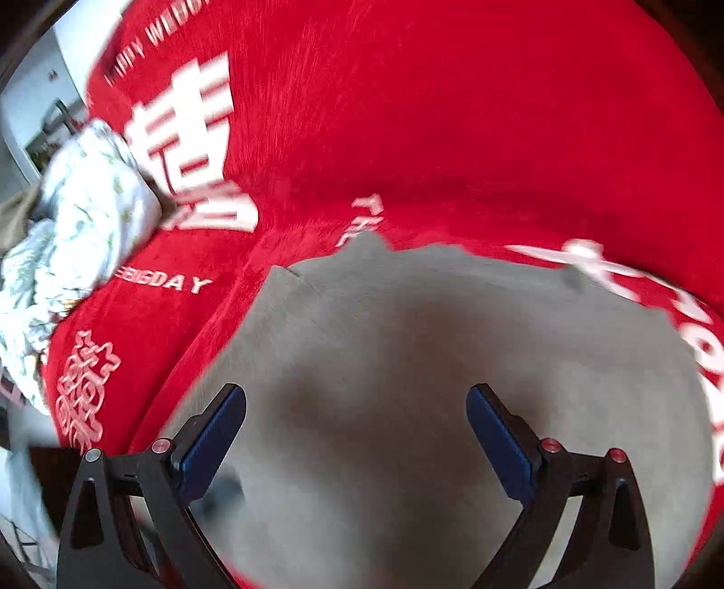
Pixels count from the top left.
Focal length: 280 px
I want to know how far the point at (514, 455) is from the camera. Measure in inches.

3

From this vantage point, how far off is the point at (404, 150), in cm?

21

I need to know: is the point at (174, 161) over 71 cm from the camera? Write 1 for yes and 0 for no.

0

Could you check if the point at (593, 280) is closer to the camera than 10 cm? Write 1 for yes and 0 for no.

0

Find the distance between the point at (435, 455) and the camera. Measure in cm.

15

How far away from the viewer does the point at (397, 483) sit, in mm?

141

